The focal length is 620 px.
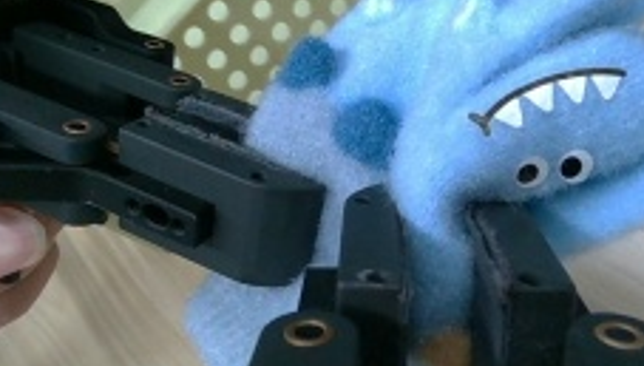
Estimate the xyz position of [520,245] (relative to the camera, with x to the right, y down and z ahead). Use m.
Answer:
(0.024, 0.008, 0.074)

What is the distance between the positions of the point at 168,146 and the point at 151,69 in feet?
0.146

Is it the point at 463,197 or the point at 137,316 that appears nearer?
the point at 463,197

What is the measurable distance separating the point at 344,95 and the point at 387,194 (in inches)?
1.31

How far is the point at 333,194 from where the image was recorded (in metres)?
0.125

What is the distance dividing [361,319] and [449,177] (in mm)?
29

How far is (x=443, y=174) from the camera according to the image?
8.9 centimetres

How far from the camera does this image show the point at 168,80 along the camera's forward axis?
0.154 m

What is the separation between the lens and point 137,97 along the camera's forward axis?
0.158 meters

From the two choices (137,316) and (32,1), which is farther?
(137,316)

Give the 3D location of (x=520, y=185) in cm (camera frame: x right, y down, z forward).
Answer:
(2.8, 0.0, 8.6)

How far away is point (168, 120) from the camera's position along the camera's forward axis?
0.131 metres

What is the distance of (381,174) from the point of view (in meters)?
0.123

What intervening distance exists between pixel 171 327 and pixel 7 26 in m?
0.167

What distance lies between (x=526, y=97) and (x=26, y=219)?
115 mm

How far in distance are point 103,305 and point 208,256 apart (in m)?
0.219

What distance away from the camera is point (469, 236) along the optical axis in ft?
0.282

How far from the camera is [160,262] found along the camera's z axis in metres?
0.314

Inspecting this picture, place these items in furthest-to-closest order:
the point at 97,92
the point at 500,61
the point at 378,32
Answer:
1. the point at 97,92
2. the point at 378,32
3. the point at 500,61

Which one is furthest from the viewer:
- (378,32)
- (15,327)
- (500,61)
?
(15,327)

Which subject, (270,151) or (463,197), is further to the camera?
(270,151)

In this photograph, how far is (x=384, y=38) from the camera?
119mm

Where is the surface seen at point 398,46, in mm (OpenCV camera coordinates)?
(15, -26, 116)
